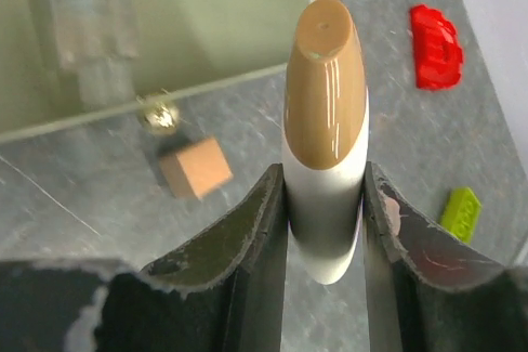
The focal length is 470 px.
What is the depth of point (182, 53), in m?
0.316
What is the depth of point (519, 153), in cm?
71.5
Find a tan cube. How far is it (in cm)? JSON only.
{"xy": [194, 167], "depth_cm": 29.1}
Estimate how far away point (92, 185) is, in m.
0.276
